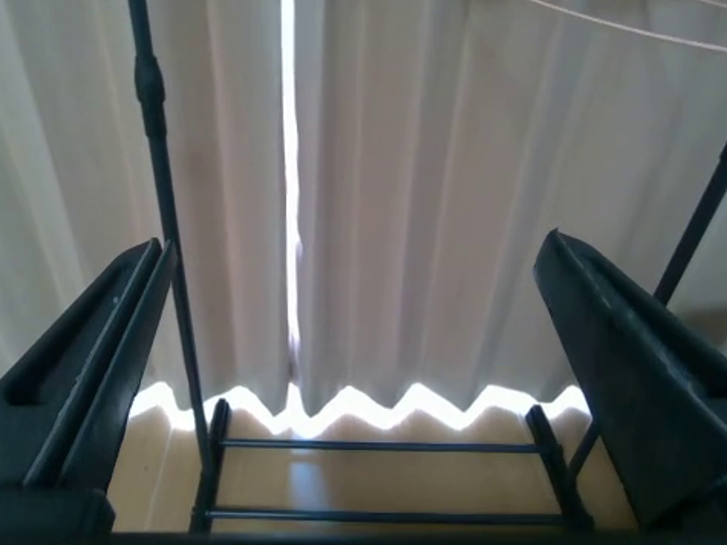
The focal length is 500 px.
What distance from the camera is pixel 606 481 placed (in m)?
1.094

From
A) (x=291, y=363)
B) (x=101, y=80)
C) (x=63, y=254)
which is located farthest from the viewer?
(x=291, y=363)

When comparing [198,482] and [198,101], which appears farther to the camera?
[198,482]

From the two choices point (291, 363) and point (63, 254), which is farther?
point (291, 363)

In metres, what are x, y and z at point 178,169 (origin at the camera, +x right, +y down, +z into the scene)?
(-0.313, -0.174, 0.814)

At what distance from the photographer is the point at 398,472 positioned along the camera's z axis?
1.074 metres

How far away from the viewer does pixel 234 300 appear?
3.355 ft

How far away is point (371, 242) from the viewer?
934 mm

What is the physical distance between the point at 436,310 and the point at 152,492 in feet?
2.278

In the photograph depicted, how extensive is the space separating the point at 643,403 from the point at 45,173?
0.904m

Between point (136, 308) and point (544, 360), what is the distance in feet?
3.641

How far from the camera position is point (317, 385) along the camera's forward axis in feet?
3.658

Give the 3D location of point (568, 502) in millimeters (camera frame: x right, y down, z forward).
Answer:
(400, 454, 1028)

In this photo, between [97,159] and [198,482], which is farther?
[198,482]

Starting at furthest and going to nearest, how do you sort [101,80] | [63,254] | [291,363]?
1. [291,363]
2. [63,254]
3. [101,80]

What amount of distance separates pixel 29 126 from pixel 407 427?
952mm

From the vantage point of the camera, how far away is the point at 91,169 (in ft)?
2.623

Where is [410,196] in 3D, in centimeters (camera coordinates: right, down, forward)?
(7.5, -12.9, 85.6)

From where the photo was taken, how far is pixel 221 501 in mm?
983

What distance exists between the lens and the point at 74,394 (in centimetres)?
12.5

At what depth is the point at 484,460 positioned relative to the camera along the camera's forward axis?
111.1 centimetres

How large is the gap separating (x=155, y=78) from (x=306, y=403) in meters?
0.789

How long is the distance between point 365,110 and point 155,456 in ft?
2.747
